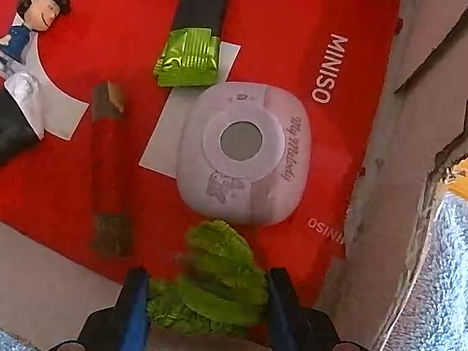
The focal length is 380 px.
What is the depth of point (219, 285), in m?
0.11
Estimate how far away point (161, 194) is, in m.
0.15
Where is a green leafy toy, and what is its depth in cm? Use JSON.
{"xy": [220, 291], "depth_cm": 10.8}
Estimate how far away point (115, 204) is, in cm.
14.1
